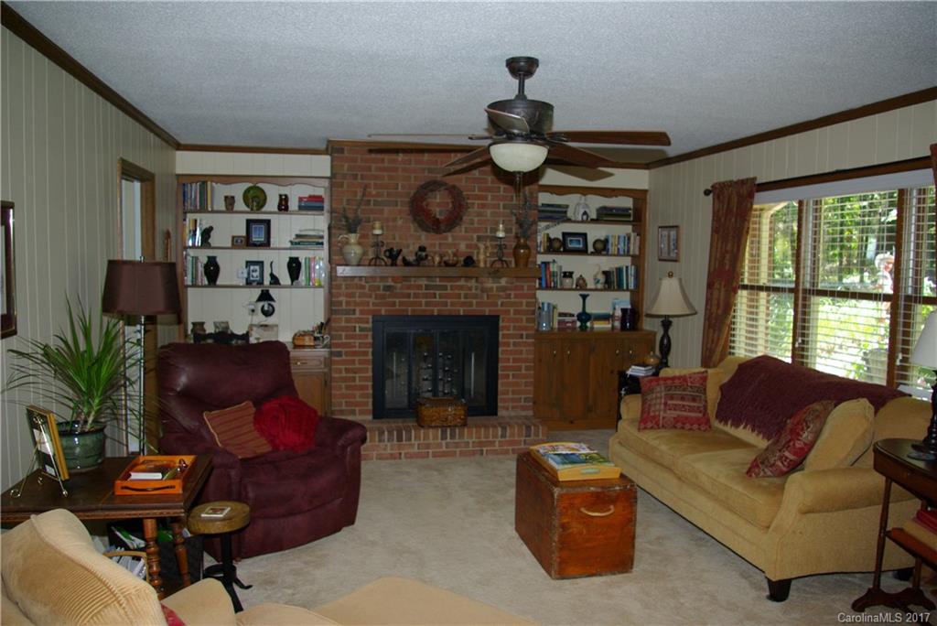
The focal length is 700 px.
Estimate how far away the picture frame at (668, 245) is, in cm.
621.8
